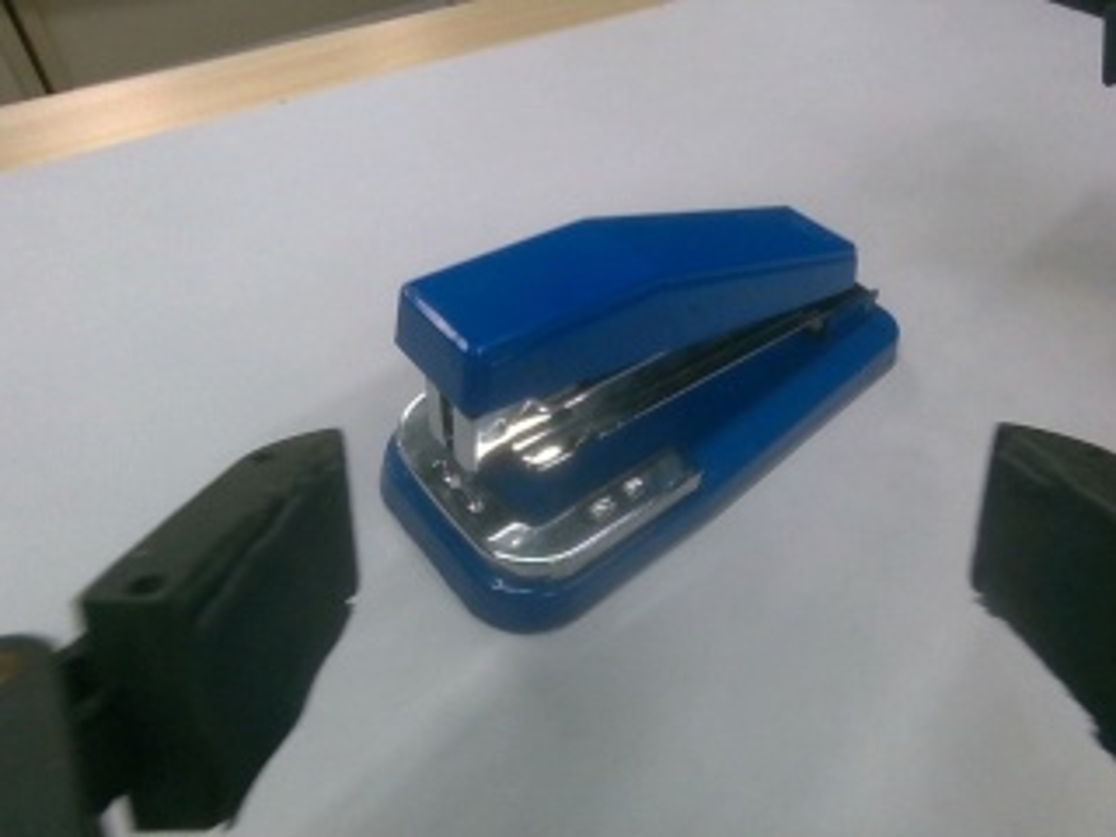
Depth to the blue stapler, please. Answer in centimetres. 14
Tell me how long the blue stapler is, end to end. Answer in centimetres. 11
